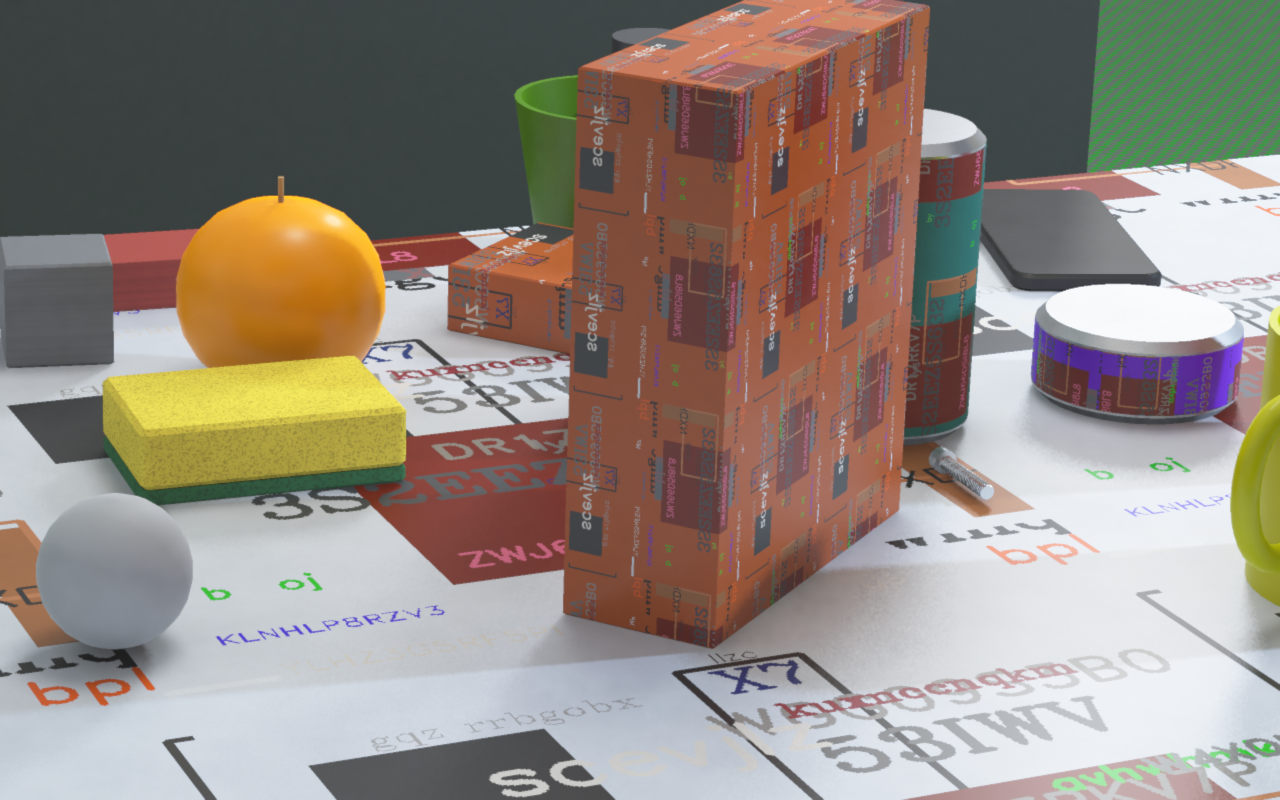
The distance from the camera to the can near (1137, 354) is 1.40 metres.
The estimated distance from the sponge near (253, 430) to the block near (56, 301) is 0.17 metres.
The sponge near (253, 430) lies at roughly 1.29 metres from the camera.
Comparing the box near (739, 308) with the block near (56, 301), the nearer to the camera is the box.
